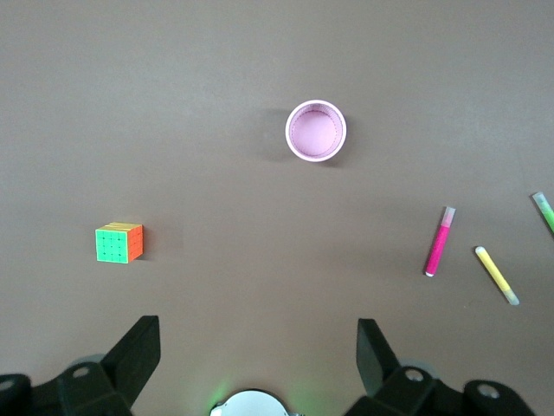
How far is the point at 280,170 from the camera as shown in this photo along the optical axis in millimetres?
608

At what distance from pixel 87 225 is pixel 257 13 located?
507 millimetres

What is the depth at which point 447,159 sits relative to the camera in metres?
0.58

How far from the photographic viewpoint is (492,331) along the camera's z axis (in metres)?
0.64

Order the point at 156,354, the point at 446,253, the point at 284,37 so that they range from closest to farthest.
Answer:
1. the point at 156,354
2. the point at 284,37
3. the point at 446,253

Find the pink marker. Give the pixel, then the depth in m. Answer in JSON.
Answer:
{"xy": [439, 243], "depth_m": 0.606}

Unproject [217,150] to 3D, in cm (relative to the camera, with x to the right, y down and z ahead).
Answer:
(-11.3, -11.1, 61.0)

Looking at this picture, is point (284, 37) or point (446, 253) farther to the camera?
point (446, 253)

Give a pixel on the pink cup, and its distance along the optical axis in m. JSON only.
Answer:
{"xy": [315, 131], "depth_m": 0.580}

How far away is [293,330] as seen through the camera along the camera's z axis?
26.32 inches

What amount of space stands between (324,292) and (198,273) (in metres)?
0.25

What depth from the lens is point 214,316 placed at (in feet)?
2.22

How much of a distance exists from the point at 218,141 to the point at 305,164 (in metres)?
0.16

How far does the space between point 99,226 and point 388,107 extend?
1.917 ft

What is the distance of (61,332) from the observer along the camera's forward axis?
71.2 cm

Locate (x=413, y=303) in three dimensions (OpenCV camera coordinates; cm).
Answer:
(25.6, 17.6, 63.8)

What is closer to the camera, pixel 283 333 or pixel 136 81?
pixel 136 81

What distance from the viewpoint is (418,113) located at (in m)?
0.57

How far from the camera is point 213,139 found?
1.990ft
